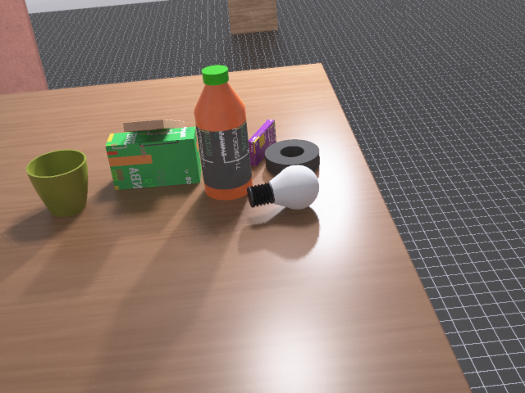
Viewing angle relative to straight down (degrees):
59°
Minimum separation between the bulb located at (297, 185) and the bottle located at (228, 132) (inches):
1.3 inches
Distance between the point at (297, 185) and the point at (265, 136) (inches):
6.5 inches
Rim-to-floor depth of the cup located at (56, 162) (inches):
2.3 inches
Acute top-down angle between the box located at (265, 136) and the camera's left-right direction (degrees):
67°
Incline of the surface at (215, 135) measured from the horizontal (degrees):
90°
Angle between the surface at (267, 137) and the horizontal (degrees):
90°
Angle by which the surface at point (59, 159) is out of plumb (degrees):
7°
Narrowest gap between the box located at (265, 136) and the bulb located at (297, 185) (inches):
3.6 inches
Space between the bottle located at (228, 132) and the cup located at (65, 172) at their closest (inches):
5.3 inches
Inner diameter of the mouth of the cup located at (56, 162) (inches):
2.6 inches
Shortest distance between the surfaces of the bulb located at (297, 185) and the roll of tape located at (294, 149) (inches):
1.7 inches
